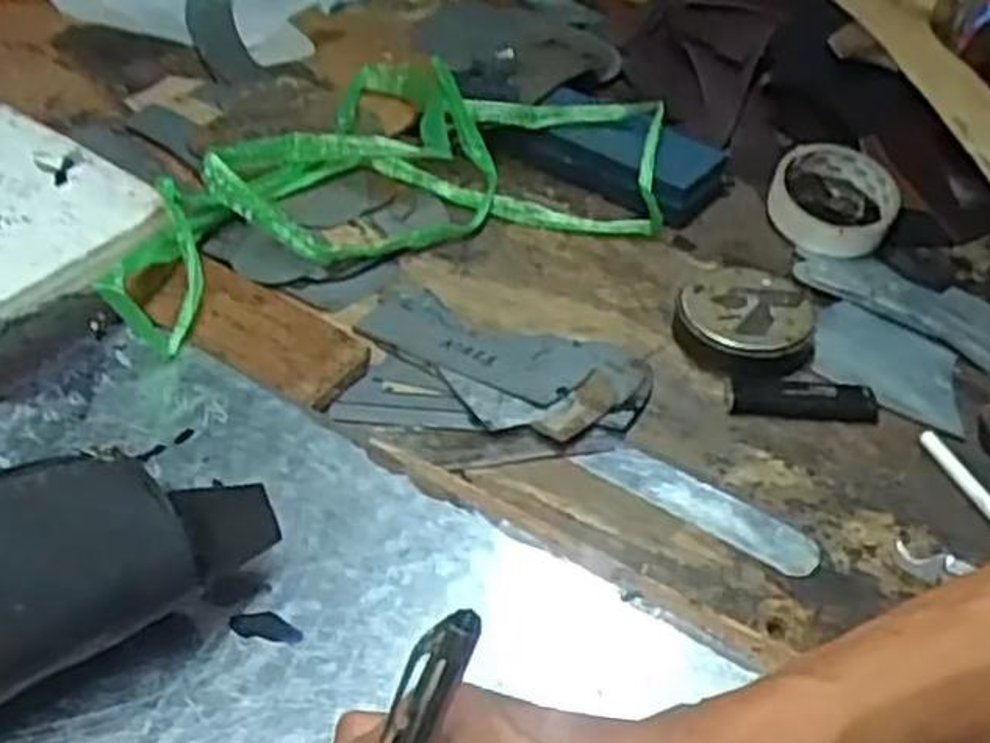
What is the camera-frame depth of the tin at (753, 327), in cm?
58.1
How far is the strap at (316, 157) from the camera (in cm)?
63.7
